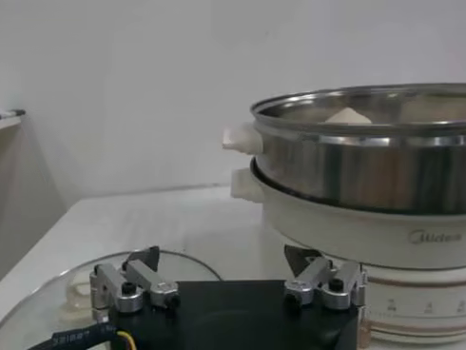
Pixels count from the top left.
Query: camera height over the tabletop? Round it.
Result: 28cm
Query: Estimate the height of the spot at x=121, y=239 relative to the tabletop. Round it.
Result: 0cm
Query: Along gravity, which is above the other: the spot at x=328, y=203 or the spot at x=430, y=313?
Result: the spot at x=328, y=203
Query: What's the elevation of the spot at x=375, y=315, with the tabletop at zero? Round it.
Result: 4cm
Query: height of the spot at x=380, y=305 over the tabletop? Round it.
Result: 5cm
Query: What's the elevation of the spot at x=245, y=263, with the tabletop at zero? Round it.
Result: 0cm
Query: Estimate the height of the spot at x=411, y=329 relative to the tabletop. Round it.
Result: 3cm
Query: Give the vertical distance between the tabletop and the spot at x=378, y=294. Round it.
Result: 7cm
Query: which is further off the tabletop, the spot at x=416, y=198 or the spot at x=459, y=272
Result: the spot at x=416, y=198
